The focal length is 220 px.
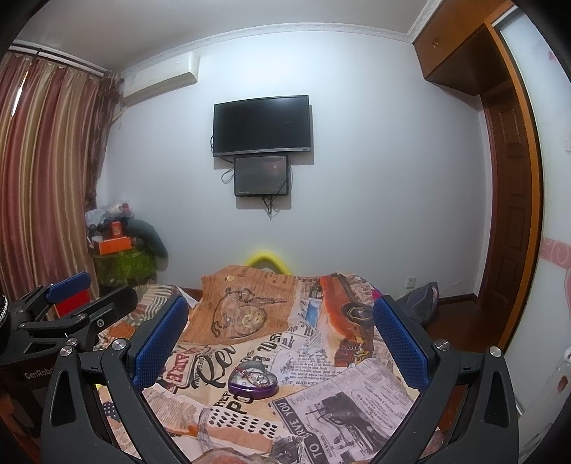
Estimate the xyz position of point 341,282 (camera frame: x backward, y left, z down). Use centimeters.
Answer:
(-93.5, -28.0, 20.8)

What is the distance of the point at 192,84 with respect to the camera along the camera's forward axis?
1483mm

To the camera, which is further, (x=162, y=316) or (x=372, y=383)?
(x=372, y=383)

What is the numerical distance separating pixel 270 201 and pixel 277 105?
720 millimetres

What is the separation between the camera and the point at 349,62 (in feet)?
4.274

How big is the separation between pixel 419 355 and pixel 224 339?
73.7 centimetres

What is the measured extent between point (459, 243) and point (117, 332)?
2.435m

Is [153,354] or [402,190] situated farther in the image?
[402,190]

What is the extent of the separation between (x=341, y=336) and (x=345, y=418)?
397 millimetres

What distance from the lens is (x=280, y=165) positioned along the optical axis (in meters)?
1.470

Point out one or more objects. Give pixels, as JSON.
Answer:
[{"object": "curtain", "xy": [43, 178]}]

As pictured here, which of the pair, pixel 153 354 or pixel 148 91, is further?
pixel 148 91

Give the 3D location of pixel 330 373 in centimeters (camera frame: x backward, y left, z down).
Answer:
(-42.3, -11.9, 31.6)

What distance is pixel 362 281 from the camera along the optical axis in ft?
3.098

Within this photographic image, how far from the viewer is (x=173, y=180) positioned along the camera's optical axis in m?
1.655

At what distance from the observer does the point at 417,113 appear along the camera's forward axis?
4.307ft

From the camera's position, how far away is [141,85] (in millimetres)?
1400

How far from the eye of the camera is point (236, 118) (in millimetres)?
1443
